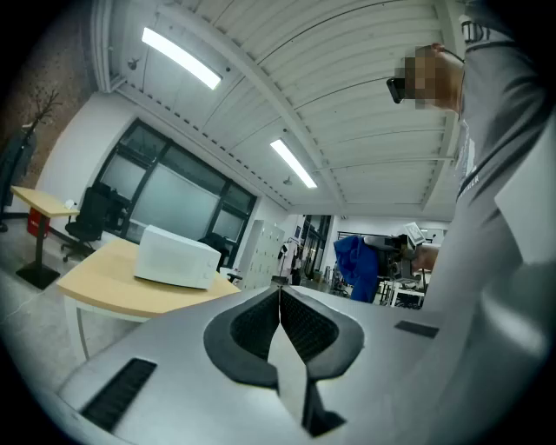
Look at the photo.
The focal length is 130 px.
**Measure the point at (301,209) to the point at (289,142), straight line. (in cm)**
About 258.3 cm

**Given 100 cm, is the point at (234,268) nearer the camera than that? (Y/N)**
N

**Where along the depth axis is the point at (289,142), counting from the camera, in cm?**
About 212.7 cm

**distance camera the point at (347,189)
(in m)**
About 2.852 m

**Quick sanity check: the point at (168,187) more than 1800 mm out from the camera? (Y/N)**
Y

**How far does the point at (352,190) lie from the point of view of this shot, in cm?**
About 285.5 cm

